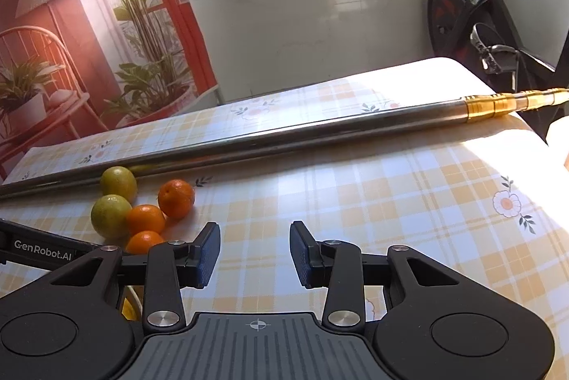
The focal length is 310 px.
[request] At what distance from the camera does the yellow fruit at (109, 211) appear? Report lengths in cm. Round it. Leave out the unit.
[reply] 28
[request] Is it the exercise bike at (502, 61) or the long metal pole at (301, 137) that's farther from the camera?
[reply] exercise bike
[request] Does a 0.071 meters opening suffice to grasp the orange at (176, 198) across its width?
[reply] Yep
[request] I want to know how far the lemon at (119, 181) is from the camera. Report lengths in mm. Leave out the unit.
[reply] 328
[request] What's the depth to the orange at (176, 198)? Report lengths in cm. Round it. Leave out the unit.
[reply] 29
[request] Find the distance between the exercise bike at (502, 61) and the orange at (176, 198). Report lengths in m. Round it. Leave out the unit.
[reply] 0.70
